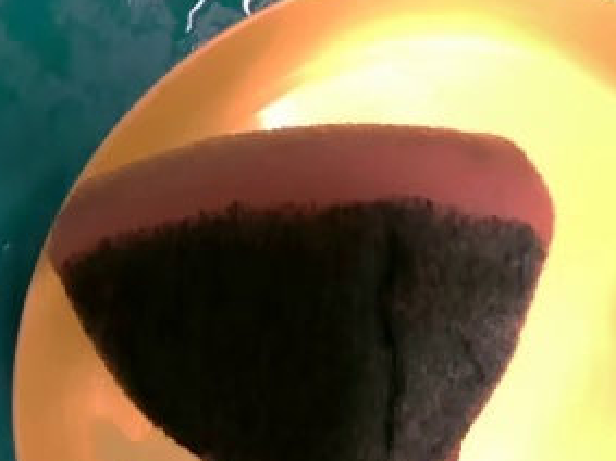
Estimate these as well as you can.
what is distance of the sponge near [294, 316] to the camera
Report lengths in inches. Number only. 2.8
what is distance of the point at [318, 5] to the camera
Report lengths in inches. Number only. 6.0
what is distance of the point at [199, 418] to the camera
Report lengths in inches. Number only. 3.0
what is distance of the point at [255, 435] to the camera
Report lengths in inches. Number only. 2.9
what is distance of the point at [164, 405] to the camera
Report lengths in inches. Number only. 3.0
